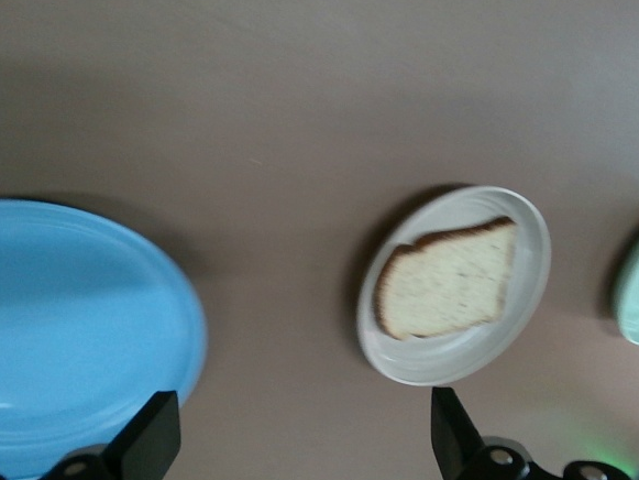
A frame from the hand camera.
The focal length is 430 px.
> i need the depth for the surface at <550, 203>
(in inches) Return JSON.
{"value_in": 16.1}
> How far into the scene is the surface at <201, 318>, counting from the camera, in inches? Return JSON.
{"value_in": 11.7}
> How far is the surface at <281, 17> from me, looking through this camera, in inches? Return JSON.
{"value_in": 10.4}
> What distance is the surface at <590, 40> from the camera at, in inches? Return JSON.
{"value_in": 13.8}
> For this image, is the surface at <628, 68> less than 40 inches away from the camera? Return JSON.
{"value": true}
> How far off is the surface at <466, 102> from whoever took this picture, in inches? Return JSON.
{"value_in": 13.1}
